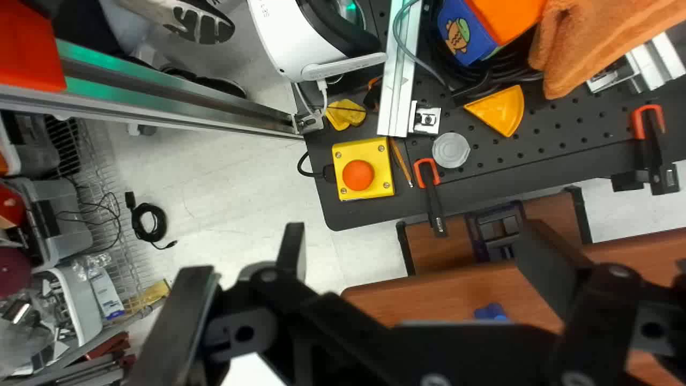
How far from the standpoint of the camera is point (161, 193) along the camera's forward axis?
4.680 ft

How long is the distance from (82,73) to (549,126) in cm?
48.7

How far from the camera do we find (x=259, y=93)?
50.76 inches

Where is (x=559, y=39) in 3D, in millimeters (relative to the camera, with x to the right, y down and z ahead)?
(221, -157, 401)

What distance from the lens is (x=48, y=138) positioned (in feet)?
4.518

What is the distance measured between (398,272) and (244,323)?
1214 millimetres

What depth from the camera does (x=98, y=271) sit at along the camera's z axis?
134.1cm

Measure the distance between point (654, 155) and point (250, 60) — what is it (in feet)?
3.717

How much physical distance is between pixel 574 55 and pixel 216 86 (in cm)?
99.2

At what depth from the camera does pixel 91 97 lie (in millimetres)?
252

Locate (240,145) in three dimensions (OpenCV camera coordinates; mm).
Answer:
(-348, -165, 1348)

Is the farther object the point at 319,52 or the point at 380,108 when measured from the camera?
the point at 380,108

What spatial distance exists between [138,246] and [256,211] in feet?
1.610

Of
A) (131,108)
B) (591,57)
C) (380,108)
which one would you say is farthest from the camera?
(380,108)

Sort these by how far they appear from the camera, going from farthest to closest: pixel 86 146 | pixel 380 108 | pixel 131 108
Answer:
pixel 86 146
pixel 380 108
pixel 131 108

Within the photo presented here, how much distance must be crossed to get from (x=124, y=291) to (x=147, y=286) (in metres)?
0.080

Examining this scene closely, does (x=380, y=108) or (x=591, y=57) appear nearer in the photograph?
(x=591, y=57)

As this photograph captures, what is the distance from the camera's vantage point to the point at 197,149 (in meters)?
1.381

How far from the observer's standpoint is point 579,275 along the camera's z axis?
0.124m

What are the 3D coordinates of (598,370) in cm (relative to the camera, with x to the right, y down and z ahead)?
(4.7, 3.3, 7.2)

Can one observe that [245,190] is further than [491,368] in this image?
Yes

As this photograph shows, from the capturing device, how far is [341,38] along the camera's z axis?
426mm

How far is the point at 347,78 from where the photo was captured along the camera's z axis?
0.538 meters
